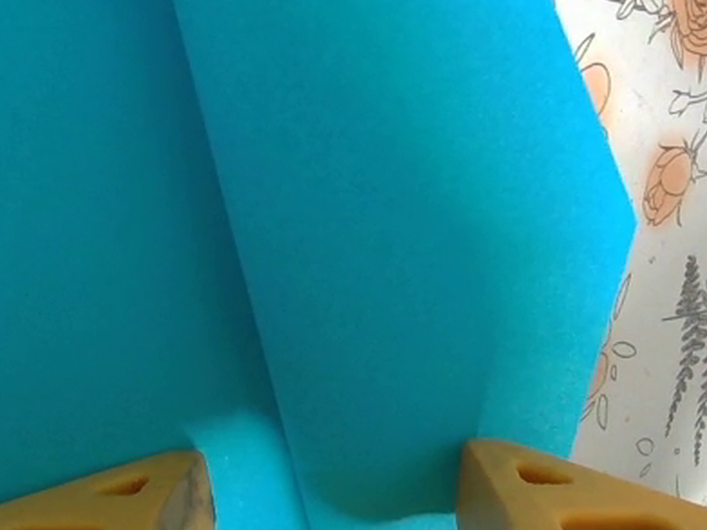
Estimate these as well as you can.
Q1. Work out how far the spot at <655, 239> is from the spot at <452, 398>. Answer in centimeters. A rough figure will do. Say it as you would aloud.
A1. Eight centimetres

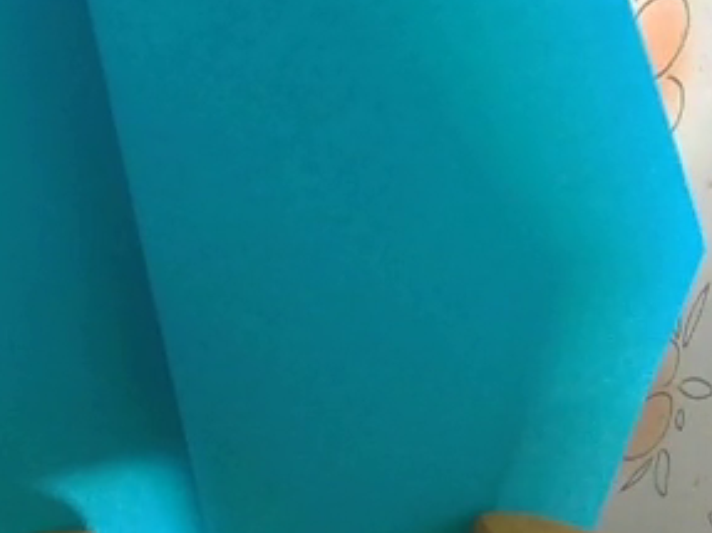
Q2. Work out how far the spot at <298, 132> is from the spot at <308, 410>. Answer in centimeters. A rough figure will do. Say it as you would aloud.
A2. Three centimetres

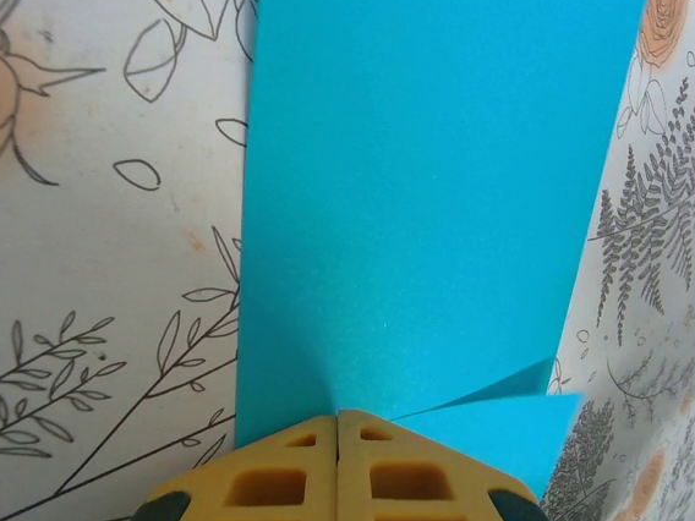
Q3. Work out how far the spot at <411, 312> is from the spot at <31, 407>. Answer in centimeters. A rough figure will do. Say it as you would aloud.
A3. Seven centimetres

